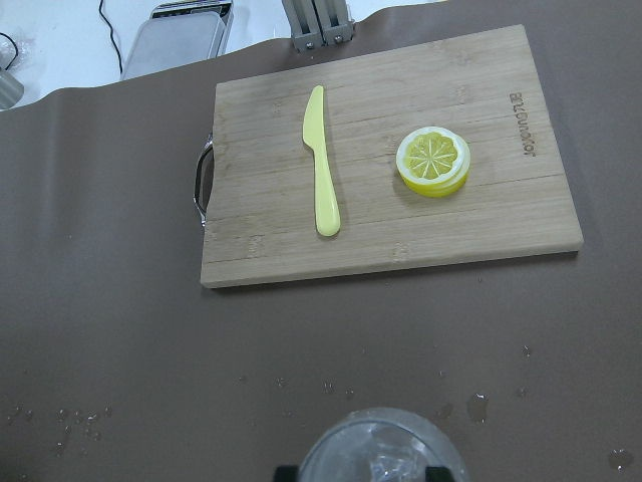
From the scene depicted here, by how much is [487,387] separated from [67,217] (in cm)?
46.6

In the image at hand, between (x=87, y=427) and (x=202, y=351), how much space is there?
0.404ft

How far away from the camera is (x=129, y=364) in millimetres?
434

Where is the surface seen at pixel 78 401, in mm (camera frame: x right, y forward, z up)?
(-227, 431, -150)

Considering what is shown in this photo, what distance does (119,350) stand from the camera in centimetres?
44.1

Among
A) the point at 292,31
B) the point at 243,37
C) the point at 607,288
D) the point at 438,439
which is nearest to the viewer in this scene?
the point at 438,439

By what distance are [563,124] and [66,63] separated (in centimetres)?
79.0

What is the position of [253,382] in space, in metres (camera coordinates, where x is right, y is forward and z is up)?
(-0.059, 0.400, -0.123)

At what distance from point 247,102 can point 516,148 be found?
27.8 cm

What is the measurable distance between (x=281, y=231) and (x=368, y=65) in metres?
0.202

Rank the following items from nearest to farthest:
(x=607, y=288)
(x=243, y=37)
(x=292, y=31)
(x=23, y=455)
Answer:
(x=607, y=288) → (x=23, y=455) → (x=292, y=31) → (x=243, y=37)

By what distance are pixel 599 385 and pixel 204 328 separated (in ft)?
1.070

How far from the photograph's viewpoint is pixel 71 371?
0.445 meters

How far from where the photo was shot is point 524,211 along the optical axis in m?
0.386

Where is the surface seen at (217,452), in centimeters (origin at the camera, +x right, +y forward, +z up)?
(-8.7, 38.4, -17.6)

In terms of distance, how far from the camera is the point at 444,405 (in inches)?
14.07

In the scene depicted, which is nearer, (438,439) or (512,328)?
(438,439)

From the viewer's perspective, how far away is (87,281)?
1.579 ft

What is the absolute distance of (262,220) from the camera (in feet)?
1.448

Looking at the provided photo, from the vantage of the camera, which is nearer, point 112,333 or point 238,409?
point 238,409

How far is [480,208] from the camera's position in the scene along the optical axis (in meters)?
0.396

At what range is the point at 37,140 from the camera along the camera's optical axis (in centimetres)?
58.2

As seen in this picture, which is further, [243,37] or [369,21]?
[243,37]
